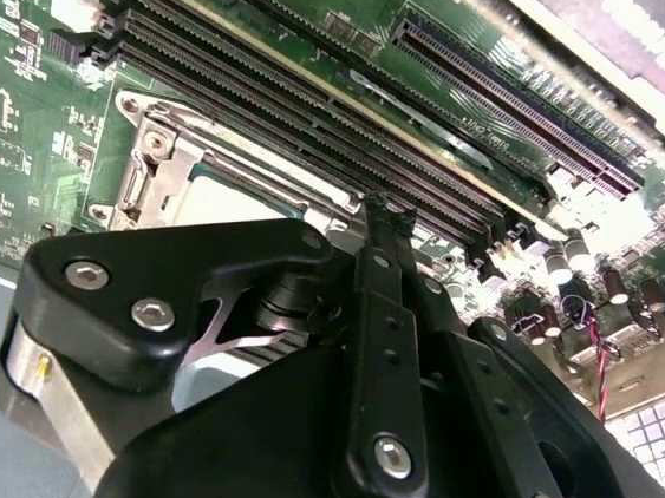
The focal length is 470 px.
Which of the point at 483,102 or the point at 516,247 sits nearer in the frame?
the point at 483,102

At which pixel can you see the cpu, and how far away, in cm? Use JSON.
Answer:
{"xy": [232, 202], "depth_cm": 16.7}

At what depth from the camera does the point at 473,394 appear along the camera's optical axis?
81 millimetres

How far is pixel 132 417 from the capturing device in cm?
6.8

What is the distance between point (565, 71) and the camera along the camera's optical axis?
6.1 cm

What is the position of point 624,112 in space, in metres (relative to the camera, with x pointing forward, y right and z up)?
(0.068, 0.043, 0.020)

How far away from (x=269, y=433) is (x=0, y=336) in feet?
0.63

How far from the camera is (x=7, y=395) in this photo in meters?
0.08

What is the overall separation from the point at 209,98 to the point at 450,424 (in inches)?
4.54

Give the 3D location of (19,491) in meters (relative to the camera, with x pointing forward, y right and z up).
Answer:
(0.175, -0.117, -0.091)

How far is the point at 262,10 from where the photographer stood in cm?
12.0

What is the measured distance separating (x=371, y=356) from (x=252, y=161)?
101 mm

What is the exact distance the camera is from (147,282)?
0.256 ft

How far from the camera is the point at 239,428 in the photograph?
64 millimetres

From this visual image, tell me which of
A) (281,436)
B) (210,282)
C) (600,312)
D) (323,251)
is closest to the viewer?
(281,436)

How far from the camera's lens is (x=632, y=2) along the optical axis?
0.187 ft

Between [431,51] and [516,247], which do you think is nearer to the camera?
[431,51]
